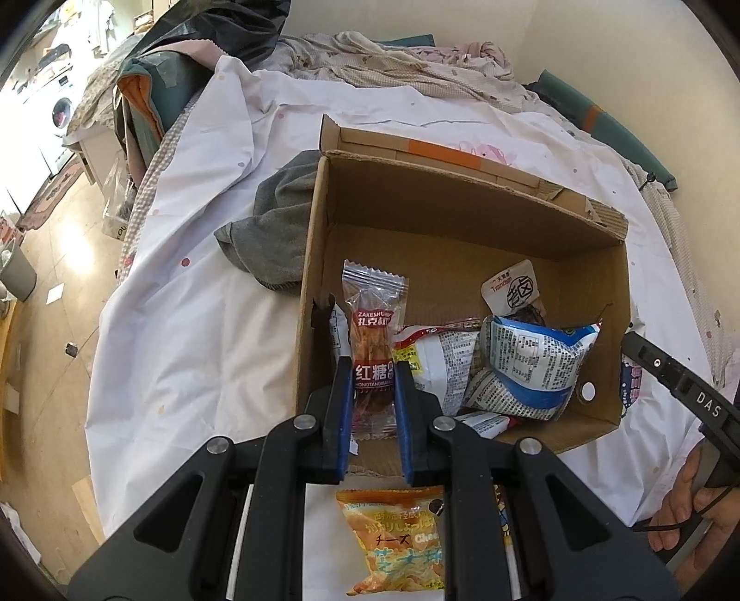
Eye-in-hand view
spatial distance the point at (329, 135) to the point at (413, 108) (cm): 55.8
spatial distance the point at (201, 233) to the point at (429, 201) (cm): 26.1
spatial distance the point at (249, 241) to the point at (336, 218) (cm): 8.9
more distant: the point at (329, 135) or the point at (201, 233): point at (201, 233)
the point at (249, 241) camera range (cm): 25.5
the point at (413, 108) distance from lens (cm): 57.9
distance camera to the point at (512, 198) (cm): 17.5
